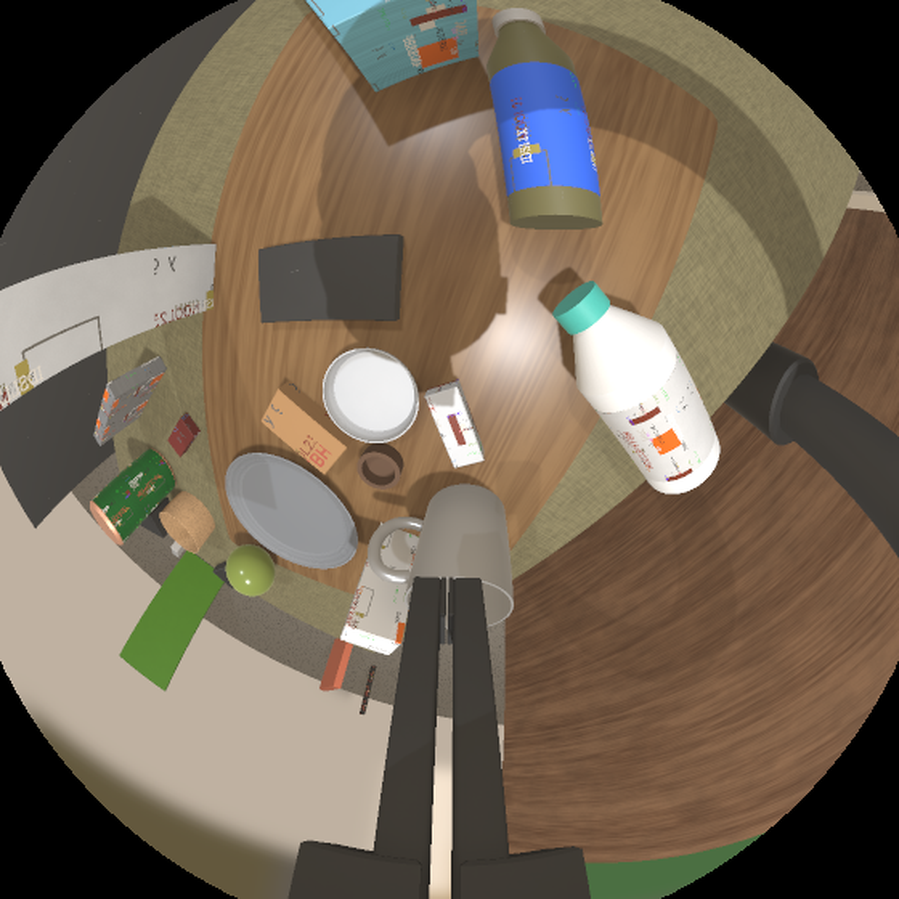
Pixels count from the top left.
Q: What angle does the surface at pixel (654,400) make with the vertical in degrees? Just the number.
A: 84
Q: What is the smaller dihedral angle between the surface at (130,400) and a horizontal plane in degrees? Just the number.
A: 90
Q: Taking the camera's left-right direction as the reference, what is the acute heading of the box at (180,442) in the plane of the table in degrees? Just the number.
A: 31
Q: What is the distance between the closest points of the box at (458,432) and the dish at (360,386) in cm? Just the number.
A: 0.4
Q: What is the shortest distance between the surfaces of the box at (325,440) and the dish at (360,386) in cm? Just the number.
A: 0.5
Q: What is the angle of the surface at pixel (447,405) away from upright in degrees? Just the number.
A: 90
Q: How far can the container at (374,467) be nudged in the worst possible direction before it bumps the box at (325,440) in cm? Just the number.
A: 1.3
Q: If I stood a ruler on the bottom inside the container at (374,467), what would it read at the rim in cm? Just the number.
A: 1.1
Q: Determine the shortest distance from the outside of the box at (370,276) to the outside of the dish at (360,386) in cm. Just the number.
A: 1.8
